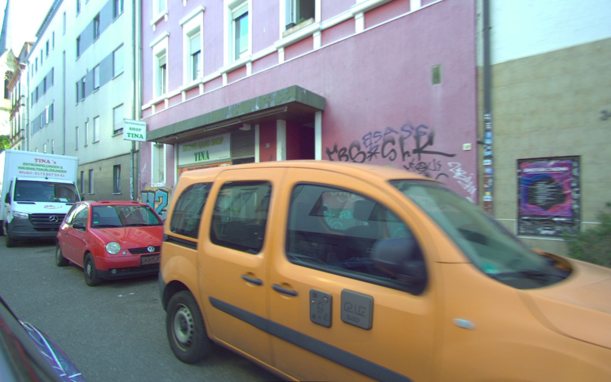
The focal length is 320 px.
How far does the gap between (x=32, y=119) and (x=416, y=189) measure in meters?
40.4

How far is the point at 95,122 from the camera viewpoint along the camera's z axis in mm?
18405

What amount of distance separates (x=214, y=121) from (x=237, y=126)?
0.82 metres

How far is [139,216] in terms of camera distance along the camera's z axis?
24.0 feet

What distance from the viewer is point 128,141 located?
1483 centimetres

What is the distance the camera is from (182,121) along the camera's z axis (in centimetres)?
922

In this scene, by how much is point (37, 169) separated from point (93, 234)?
851cm

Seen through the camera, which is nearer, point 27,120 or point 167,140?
point 167,140

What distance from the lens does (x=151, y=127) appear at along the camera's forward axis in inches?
507

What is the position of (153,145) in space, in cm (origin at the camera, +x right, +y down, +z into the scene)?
(-595, -175, 1281)

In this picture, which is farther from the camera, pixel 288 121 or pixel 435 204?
pixel 288 121

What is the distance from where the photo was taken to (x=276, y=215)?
431 cm

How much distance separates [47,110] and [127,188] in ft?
63.1

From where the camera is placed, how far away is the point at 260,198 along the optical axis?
7.86 ft

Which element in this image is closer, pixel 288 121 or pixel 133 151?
pixel 288 121

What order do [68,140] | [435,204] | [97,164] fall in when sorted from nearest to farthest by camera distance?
[435,204], [97,164], [68,140]

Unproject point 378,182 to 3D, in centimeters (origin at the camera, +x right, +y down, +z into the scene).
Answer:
(46, -4, 186)

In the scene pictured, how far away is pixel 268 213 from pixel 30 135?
39190 mm

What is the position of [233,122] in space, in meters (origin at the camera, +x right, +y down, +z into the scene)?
(-1.74, -1.68, 8.21)

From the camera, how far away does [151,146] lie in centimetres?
1285

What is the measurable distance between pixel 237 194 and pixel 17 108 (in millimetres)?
50188

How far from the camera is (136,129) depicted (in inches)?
503

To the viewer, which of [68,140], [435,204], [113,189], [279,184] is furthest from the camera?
[68,140]
